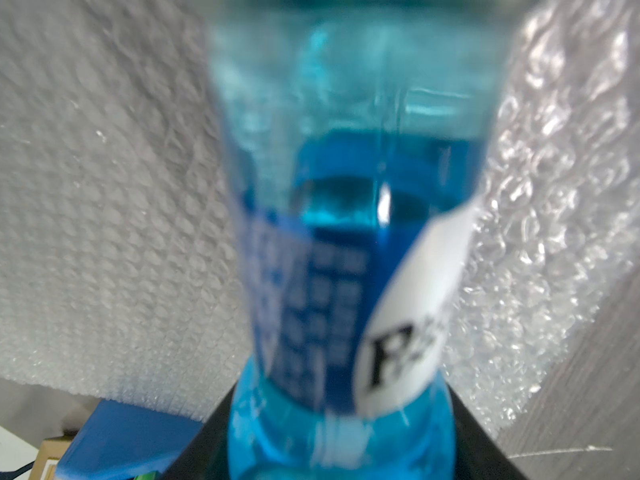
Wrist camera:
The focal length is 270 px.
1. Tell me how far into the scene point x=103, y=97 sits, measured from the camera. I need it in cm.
9 cm
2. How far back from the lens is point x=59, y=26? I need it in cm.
8 cm
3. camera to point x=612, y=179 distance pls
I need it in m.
0.07 m
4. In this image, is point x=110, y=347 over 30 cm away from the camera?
No
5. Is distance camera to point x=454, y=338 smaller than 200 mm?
Yes
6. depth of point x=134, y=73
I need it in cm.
8 cm
